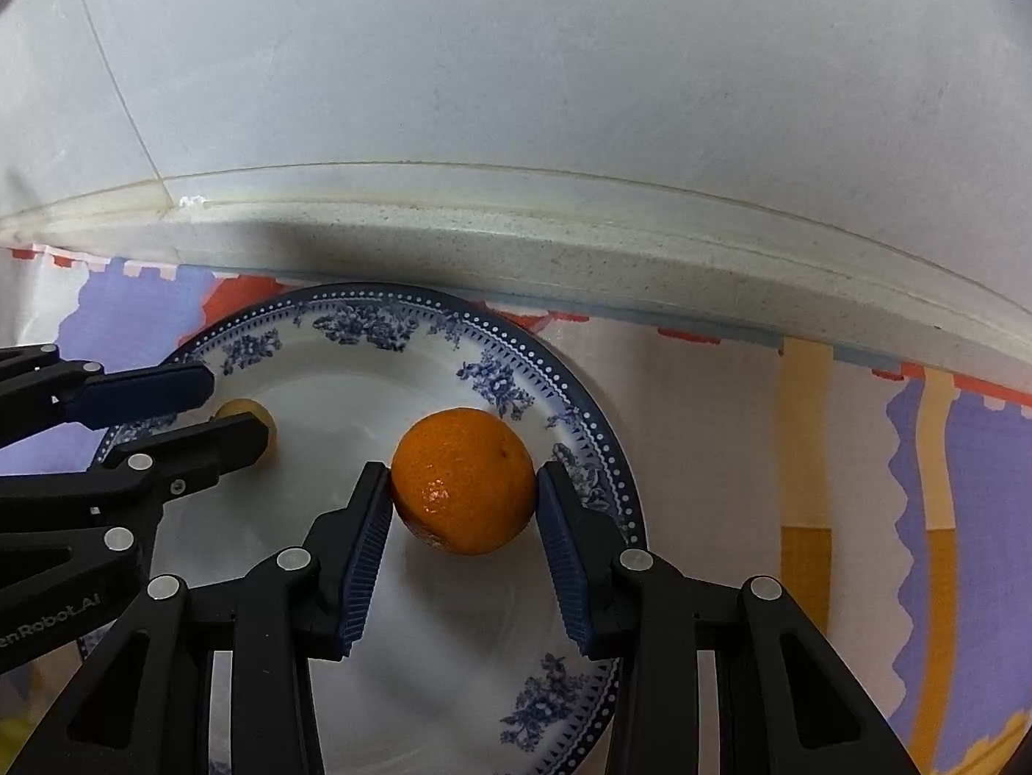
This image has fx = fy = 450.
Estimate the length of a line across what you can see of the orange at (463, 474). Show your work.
Physical size ≈ 3.9 cm
Edges: (463, 407), (463, 555)
Size in the image = 555 − 407 = 148 px
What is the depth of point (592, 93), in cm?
12.1
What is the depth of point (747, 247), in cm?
13.9
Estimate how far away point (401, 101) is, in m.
0.141
